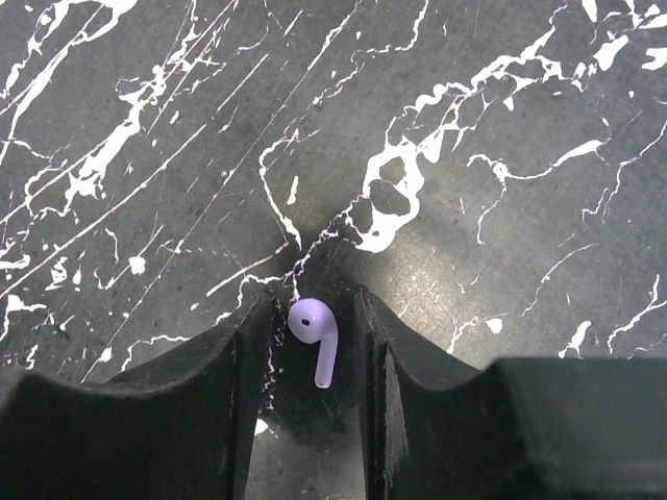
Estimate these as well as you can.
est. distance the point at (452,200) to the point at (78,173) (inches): 5.5
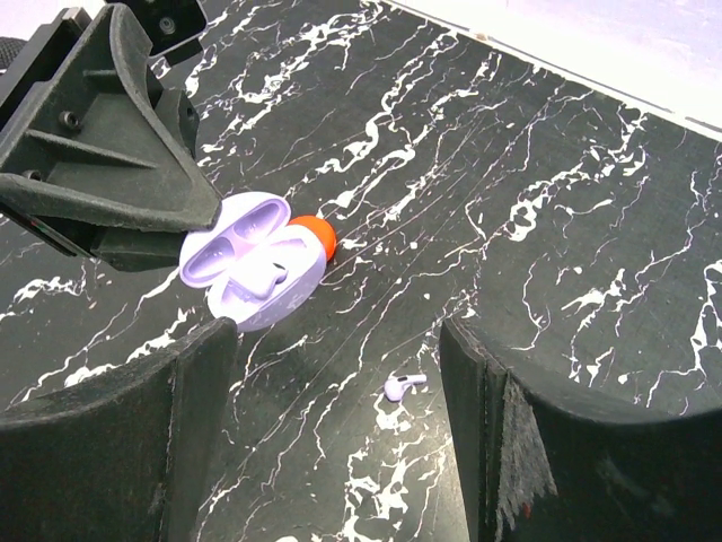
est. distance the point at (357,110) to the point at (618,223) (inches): 10.7
